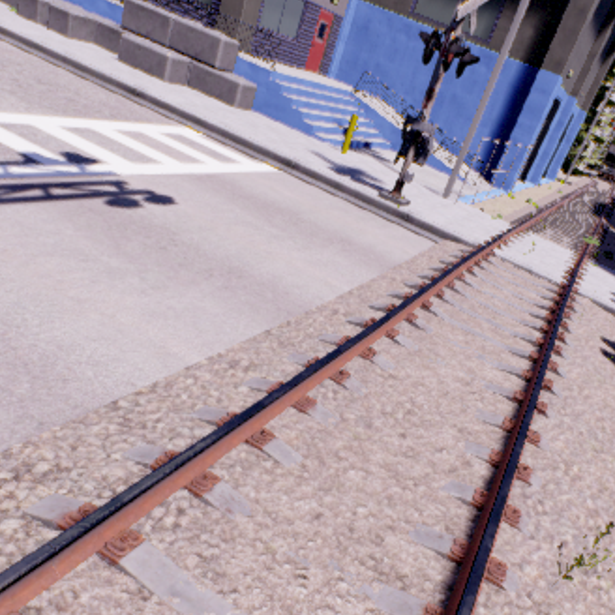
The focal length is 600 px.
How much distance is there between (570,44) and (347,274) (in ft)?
67.7

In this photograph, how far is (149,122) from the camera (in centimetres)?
1555

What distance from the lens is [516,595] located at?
4.00 m

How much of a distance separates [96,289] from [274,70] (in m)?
16.3

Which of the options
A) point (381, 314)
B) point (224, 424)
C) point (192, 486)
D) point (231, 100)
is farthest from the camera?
point (231, 100)

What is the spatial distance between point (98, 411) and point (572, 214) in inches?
1072

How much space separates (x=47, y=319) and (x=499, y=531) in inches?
179

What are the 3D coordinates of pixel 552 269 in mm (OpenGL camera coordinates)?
(6147, 917, -14582)

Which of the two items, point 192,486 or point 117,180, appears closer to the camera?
point 192,486

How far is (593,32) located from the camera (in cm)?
3119

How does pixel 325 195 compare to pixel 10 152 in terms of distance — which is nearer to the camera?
pixel 10 152

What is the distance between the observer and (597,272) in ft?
53.2

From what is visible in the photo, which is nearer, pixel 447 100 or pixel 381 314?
pixel 381 314

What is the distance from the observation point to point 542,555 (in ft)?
14.7

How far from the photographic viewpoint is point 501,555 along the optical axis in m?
4.35

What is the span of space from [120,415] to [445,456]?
2.89 metres

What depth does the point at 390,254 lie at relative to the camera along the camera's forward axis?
12.0 metres

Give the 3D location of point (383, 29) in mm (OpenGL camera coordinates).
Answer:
(3660, 12508, -28810)

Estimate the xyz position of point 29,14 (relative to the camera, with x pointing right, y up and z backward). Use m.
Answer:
(-9.08, 9.57, -22.48)

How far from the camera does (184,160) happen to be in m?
13.4

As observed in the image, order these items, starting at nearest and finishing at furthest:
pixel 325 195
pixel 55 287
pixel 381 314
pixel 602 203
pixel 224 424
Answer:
pixel 224 424, pixel 55 287, pixel 381 314, pixel 325 195, pixel 602 203

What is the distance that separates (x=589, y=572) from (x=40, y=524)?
13.6ft

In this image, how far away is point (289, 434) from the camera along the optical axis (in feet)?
16.6
